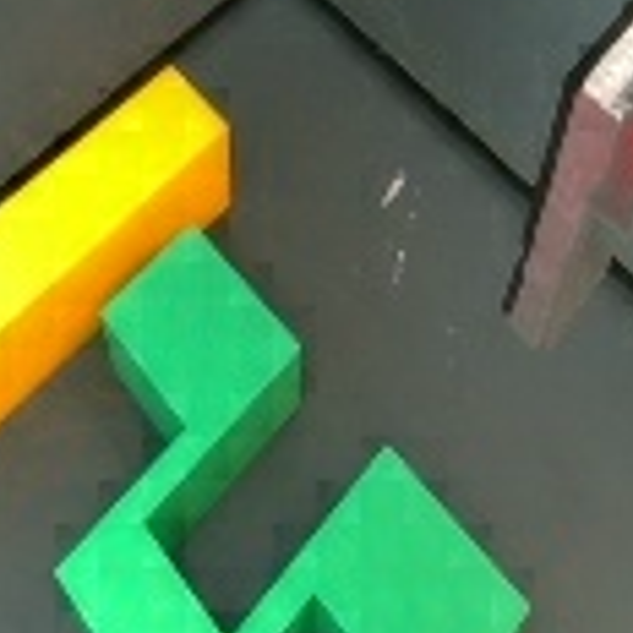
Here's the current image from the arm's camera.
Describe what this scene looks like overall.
Brightly coloured blocky shapes lie on a dark grey surface, with a long yellow-orange bar at the left and green angular forms at the bottom. Part of what looks like a gripper finger reaches in from the right. There are a few pale marks on the surface and dark lines near the top.
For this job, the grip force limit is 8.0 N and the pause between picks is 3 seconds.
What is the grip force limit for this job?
8.0 N
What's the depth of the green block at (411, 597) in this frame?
267 millimeters
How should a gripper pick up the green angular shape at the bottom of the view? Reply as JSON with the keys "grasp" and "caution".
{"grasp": "Close the fingers on two opposite flat sides of one of its arms, then lift straight up.", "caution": "Avoid bumping the long bar right beside it."}
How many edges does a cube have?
A cube has 12 edges.
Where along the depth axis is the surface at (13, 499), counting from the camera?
311 millimeters
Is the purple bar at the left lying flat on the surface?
It's lying flat, but it's yellow-orange, not purple.
